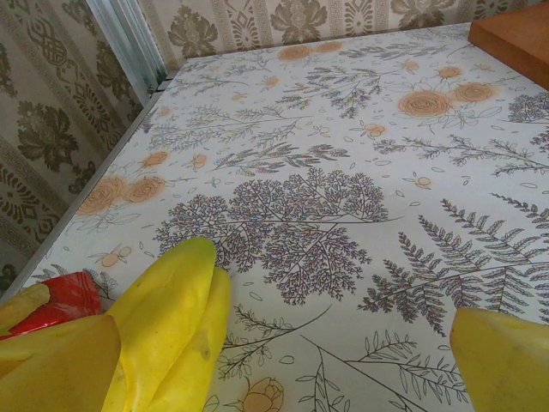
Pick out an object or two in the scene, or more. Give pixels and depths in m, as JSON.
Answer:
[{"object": "banana toy", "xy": [176, 318], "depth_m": 0.131}]

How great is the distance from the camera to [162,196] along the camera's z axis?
10.26 inches

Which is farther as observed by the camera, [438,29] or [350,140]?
[438,29]

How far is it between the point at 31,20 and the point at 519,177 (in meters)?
0.435

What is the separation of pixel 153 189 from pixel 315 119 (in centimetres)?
14.8

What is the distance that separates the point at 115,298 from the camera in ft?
0.669

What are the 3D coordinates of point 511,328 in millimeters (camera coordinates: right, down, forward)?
(54, 28, 77)

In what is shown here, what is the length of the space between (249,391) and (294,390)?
0.021 meters

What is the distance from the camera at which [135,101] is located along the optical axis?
463 mm

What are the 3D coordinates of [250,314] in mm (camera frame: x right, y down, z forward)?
(-14, 58, 179)

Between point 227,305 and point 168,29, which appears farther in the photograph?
point 168,29

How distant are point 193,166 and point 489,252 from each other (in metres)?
0.218

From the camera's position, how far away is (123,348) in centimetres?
11.5

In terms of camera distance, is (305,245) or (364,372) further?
(305,245)

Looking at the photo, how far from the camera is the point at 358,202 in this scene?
0.218 m

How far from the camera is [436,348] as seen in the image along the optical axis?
15.0cm

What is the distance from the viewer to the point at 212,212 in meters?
0.239

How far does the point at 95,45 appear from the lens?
0.396 m
